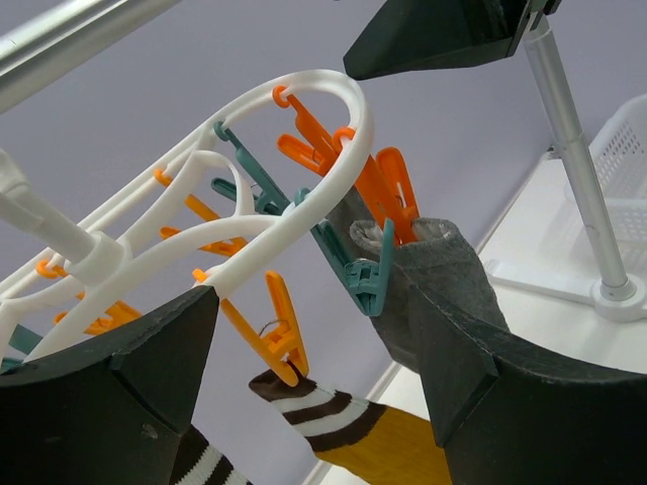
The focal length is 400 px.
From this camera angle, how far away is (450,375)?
0.325 feet

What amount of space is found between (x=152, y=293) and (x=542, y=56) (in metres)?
0.43

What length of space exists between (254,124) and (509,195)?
52.9 cm

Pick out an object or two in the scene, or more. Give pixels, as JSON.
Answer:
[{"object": "grey sock", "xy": [444, 263]}, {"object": "ring", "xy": [356, 121]}]

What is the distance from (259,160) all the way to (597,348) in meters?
0.46

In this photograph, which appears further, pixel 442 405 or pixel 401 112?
pixel 401 112

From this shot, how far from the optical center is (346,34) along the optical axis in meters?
0.51

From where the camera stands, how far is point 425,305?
124 millimetres

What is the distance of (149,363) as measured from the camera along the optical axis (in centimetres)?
9.3

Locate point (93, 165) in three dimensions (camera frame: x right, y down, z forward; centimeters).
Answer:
(-22.2, -7.9, 37.4)

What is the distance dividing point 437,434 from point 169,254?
128 mm

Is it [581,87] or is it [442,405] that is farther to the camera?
[581,87]

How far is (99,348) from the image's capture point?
0.283 ft

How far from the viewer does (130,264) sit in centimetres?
17.7

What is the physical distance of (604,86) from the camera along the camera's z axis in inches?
26.85

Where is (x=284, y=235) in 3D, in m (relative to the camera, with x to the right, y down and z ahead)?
(-0.015, -0.005, 0.145)

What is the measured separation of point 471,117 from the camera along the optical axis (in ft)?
2.19

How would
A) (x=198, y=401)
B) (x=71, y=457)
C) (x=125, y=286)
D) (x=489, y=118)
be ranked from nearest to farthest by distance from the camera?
(x=71, y=457) → (x=125, y=286) → (x=198, y=401) → (x=489, y=118)
